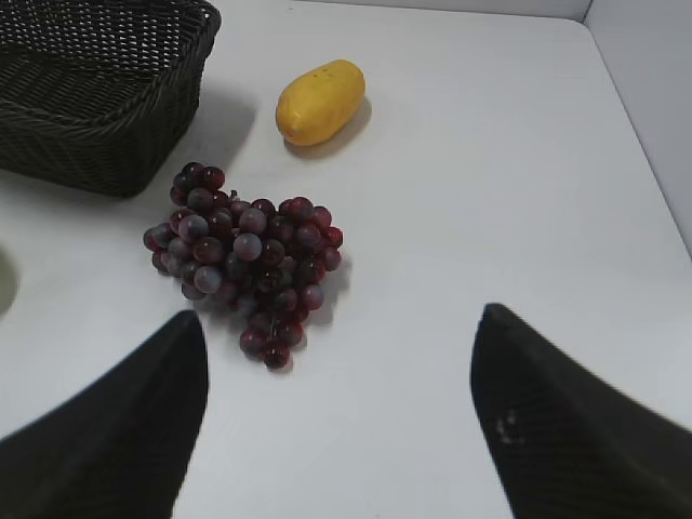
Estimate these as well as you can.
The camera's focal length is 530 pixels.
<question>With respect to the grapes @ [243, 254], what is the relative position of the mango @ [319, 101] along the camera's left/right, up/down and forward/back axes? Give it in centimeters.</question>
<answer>Right by 4.1 centimeters, up by 13.4 centimeters, forward by 13.3 centimeters</answer>
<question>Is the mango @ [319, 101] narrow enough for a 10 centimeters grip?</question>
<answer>Yes</answer>
